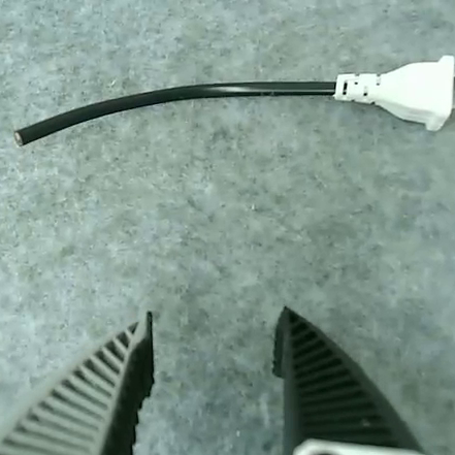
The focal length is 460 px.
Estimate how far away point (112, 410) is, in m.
0.090
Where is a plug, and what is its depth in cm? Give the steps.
Position in the image: (416, 92)
Edge pixels: (409, 64), (420, 122)
Size in the image = sqrt((420 - 409)**2 + (122 - 64)**2) = 59 px
True size ~ 2.1 cm
Distance from the camera = focal length * true size / size in the image = 460 * 2.1 / 59 = 16.4 cm
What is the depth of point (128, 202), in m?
0.175
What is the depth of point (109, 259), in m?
0.169
